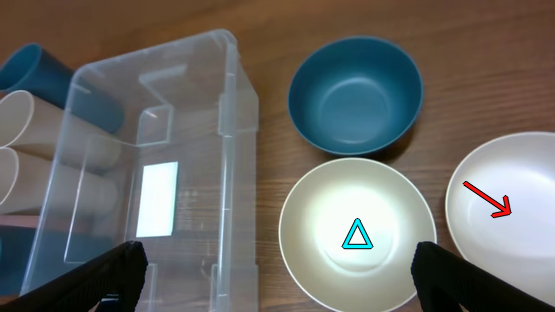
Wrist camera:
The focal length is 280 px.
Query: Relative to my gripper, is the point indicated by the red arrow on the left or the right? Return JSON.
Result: {"result": "right"}
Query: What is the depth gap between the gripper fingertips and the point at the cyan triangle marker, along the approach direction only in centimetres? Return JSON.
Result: {"result_cm": 22}
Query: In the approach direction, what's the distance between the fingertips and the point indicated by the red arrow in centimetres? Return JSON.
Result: {"result_cm": 19}
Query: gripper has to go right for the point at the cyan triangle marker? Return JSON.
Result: {"result": true}
